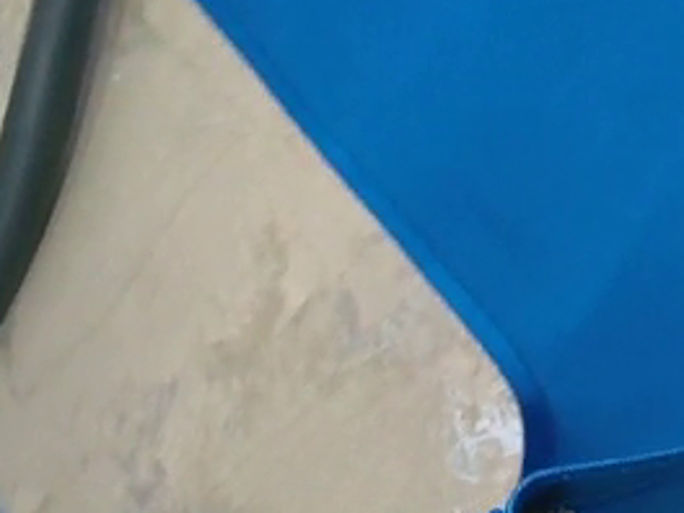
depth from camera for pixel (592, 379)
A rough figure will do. 34 cm
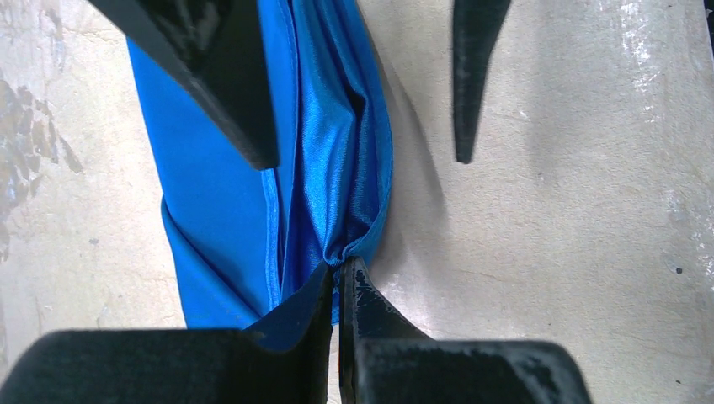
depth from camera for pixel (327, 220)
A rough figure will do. 17 cm
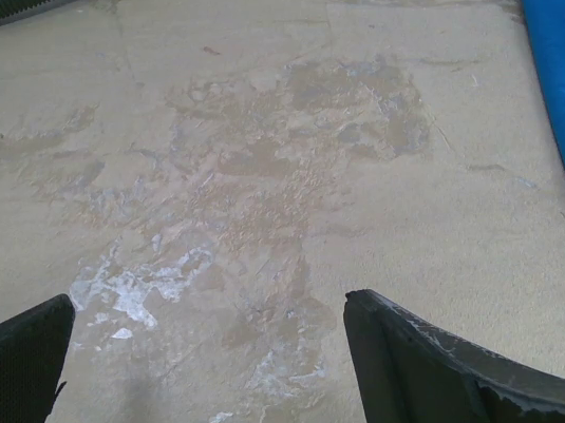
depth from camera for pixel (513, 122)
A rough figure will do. 26 cm
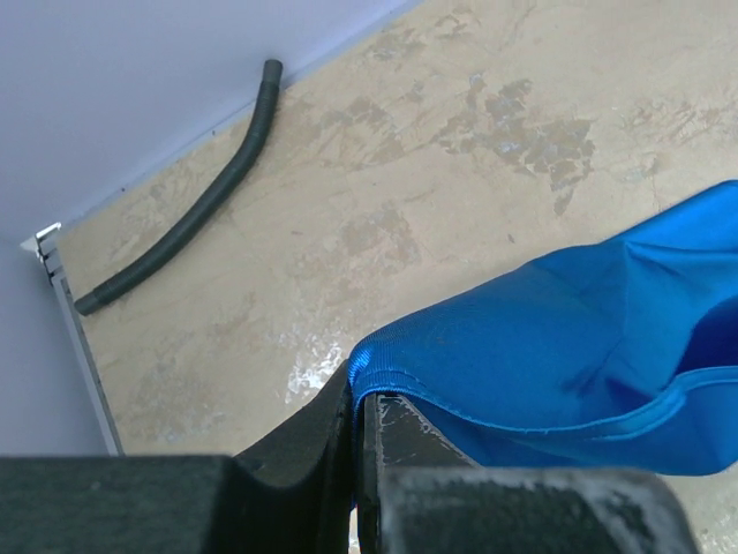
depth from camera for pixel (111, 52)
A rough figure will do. 53 cm
